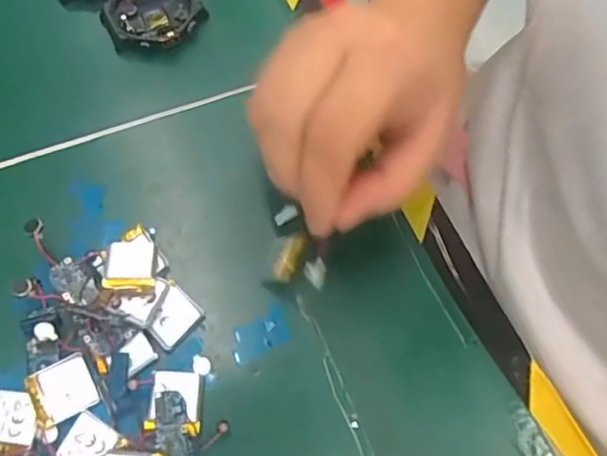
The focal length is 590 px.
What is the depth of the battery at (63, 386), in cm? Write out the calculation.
Endpoints: (33, 406), (93, 377)
Real size ≈ 2.6 cm
Apparent size = sqrt((93 - 33)^2 + (406 - 377)^2) = 67 px
Depth = focal length * real size / apparent size = 590 * 2.6 / 67 = 22.9 cm
